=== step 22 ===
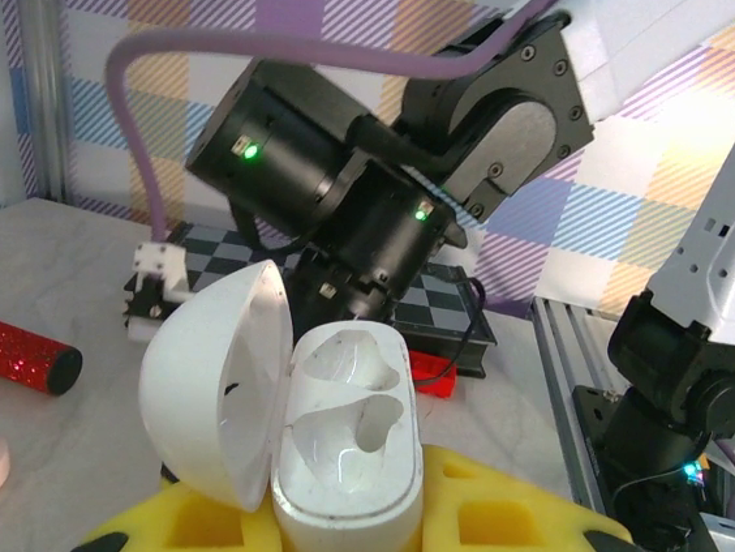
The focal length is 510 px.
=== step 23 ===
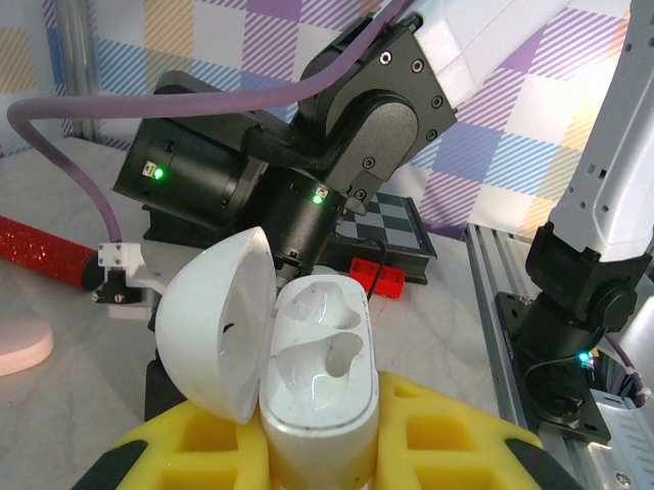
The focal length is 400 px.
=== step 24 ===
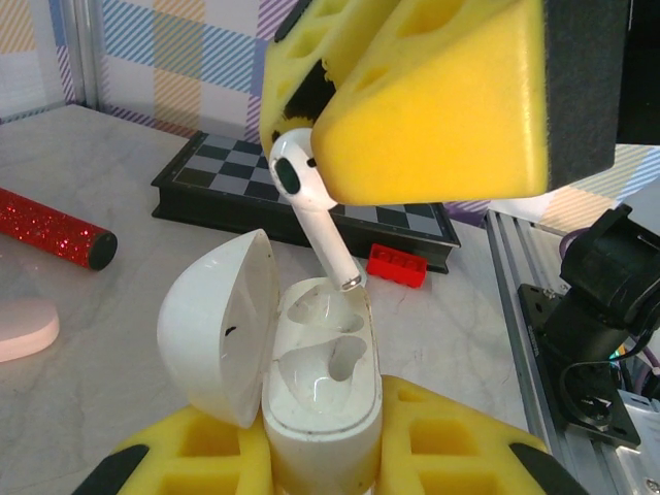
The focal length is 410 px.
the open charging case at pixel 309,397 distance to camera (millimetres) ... 69
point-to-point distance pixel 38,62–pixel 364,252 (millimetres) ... 591
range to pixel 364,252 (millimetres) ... 480
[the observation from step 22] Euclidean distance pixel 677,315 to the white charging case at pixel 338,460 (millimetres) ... 359
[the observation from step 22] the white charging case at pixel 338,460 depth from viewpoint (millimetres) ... 71
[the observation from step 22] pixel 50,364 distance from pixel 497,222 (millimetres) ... 540
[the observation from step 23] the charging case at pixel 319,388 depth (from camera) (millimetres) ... 69
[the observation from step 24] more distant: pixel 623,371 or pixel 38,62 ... pixel 38,62
